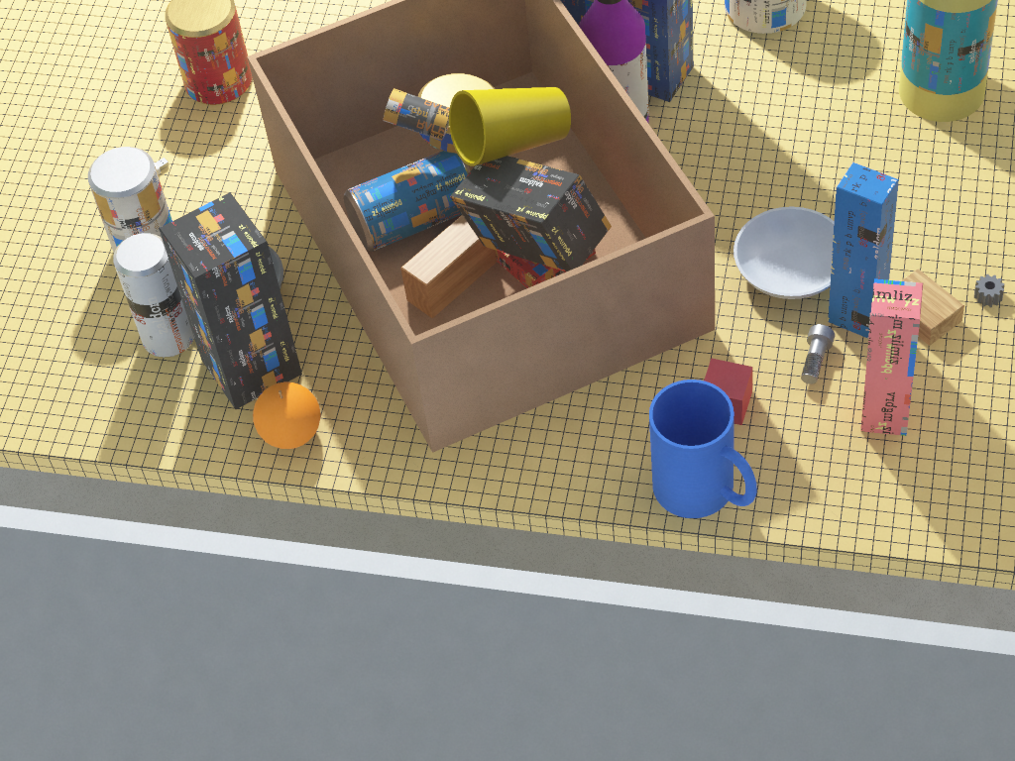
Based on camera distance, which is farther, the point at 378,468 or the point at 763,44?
the point at 763,44

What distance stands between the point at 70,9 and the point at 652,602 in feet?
3.66

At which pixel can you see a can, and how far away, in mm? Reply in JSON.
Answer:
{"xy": [209, 49], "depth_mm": 2271}

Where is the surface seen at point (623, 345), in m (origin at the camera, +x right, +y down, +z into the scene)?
(0.110, -0.033, 2.065)

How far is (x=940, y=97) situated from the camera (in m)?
2.22

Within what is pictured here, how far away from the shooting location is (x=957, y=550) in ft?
6.39

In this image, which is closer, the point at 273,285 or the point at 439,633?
the point at 439,633

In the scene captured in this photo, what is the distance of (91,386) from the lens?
7.002ft

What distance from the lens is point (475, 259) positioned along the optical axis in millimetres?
2145

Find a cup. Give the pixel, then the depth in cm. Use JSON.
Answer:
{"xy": [506, 121], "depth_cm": 205.2}

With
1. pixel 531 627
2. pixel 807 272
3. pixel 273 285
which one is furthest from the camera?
pixel 807 272

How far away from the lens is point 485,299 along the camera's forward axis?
2.15 metres

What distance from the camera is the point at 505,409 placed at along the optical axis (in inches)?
80.98

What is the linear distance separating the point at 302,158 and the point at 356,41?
0.17 m

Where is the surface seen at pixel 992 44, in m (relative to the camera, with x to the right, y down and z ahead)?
(0.510, -0.353, 2.304)

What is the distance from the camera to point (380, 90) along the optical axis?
7.381 feet

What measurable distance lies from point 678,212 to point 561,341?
16.7cm

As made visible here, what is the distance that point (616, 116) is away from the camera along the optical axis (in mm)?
2112

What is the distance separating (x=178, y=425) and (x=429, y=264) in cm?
28.6
